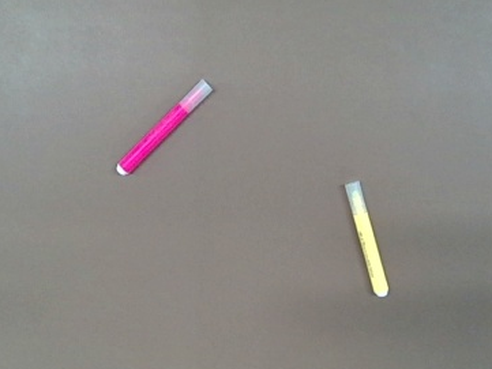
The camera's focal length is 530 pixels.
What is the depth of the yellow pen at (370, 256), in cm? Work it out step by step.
Actual size ≈ 13.5 cm
Edge pixels: (350, 181), (382, 297)
Size in the image = sqrt((382 - 350)^2 + (297 - 181)^2) = 120 px
Depth = focal length * actual size / size in the image = 530 * 13.5 / 120 = 59.6 cm
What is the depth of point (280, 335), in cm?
60.5
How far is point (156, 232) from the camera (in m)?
0.59
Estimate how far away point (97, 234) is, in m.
0.59
